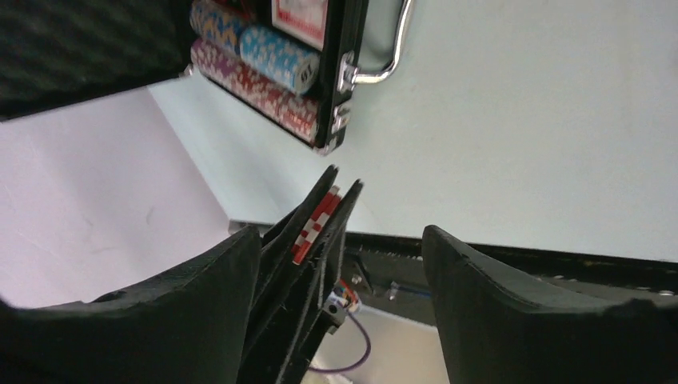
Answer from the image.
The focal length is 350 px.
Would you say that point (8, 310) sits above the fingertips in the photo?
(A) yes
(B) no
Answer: B
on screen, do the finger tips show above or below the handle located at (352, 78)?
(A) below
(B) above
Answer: A
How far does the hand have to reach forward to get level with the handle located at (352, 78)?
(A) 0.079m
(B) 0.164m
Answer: B
